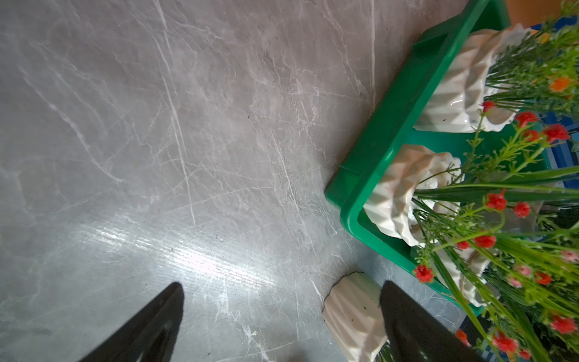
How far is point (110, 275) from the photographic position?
0.576ft

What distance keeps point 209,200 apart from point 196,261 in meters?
0.061

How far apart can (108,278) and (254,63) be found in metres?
0.216

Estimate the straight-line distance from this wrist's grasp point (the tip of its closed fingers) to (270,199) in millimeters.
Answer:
125

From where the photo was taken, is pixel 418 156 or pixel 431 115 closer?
pixel 418 156

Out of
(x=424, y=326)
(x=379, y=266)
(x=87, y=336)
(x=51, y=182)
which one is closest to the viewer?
(x=424, y=326)

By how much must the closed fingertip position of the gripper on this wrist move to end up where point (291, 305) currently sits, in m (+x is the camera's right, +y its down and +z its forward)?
(0.009, 0.103, 0.167)

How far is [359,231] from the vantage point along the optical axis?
0.187 metres

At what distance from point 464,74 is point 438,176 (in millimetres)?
93

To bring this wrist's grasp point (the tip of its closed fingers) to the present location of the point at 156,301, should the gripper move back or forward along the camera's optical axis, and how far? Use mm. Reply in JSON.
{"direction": "back", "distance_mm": 18}

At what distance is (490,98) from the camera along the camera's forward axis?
196 mm

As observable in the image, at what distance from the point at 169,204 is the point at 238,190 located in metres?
0.061

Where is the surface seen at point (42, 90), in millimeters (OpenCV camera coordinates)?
(-160, -54, 134)

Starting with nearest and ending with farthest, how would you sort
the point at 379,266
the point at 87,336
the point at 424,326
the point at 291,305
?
the point at 424,326, the point at 87,336, the point at 291,305, the point at 379,266

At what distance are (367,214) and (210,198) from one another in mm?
158

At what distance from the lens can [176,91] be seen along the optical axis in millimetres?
162

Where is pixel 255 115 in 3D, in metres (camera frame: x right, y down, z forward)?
(-0.027, -0.055, 0.189)

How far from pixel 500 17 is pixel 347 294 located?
31.5 cm

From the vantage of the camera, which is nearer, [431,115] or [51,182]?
[51,182]

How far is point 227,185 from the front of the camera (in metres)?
0.195

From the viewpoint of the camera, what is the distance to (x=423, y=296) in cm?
38.2

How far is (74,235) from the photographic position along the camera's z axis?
0.522 feet

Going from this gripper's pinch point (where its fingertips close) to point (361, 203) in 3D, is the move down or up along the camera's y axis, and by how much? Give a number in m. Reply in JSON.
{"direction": "up", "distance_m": 0.029}

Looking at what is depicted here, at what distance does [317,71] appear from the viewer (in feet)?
0.664

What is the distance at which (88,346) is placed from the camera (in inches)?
7.16

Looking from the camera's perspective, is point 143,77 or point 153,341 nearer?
point 153,341

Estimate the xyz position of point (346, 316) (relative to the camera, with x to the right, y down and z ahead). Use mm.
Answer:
(76, 157, 246)
